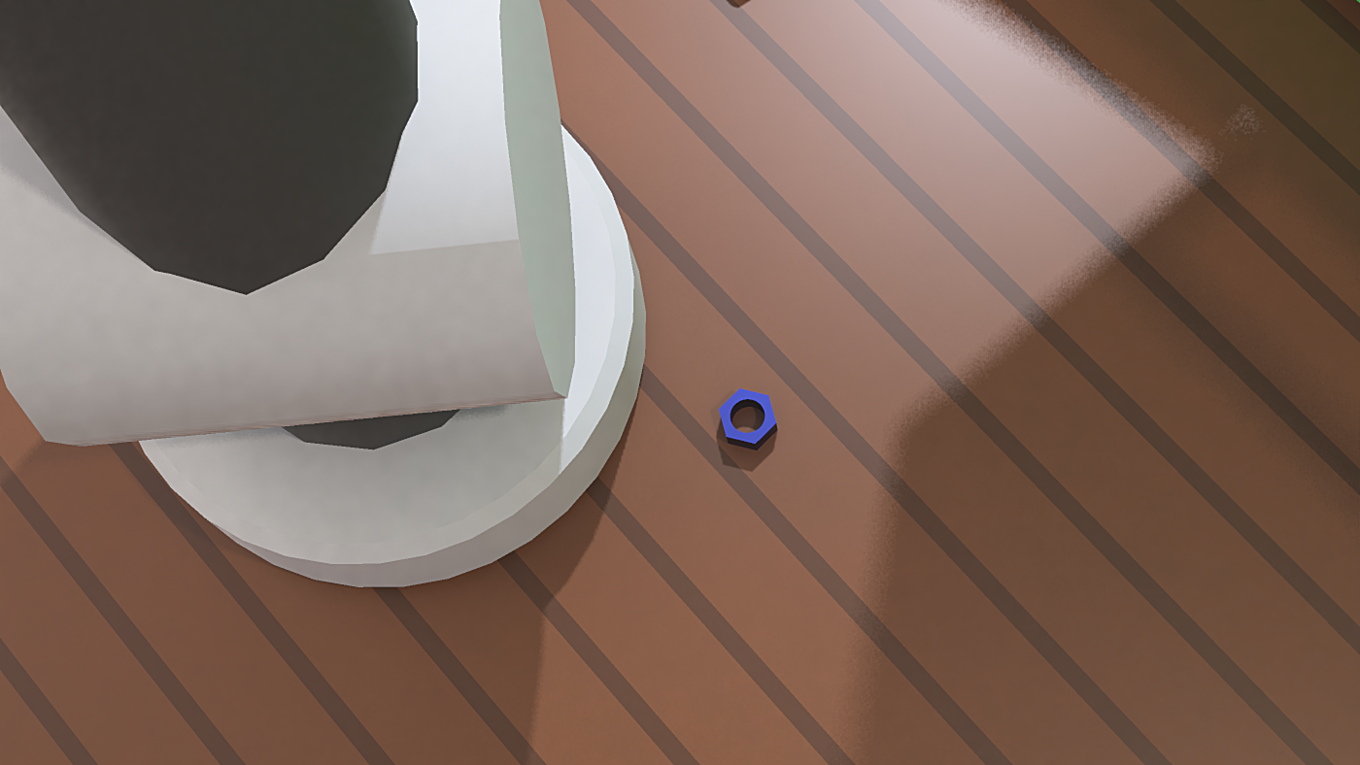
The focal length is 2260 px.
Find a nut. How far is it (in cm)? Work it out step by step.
Location: (739, 403)
Opposite edges: (740, 388), (756, 449)
Size in the image = √((756 - 740)² + (449 - 388)²) = 63 px
True size ≈ 1.6 cm
Distance from the camera = focal length · true size / size in the image = 2260 · 1.6 / 63 = 57.4 cm
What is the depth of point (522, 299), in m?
0.439
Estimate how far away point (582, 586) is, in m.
0.557
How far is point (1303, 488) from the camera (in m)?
0.548
